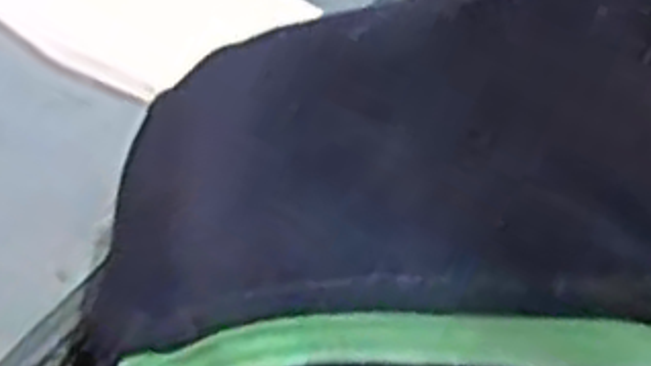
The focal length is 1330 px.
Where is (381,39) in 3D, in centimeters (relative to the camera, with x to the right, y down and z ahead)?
(1.3, -3.2, 30.4)

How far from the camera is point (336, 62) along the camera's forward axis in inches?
11.86

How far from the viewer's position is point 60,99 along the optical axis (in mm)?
401

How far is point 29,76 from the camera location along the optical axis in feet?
1.35

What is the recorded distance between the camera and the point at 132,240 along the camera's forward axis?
0.33 meters

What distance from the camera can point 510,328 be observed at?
0.27 m

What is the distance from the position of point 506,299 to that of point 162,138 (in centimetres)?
10.8

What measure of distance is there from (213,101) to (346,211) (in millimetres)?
65

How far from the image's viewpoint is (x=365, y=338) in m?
0.28

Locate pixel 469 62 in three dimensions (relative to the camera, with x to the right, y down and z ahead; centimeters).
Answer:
(3.1, -2.6, 29.5)

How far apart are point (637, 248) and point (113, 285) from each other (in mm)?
128

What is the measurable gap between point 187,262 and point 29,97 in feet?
0.42

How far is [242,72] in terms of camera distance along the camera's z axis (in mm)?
329

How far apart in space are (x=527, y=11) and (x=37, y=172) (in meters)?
0.15

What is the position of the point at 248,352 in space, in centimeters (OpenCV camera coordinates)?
(-1.7, 3.7, 28.7)

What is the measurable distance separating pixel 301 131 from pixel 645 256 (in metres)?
0.08

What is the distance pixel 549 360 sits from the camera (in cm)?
27.2

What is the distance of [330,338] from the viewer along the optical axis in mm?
280
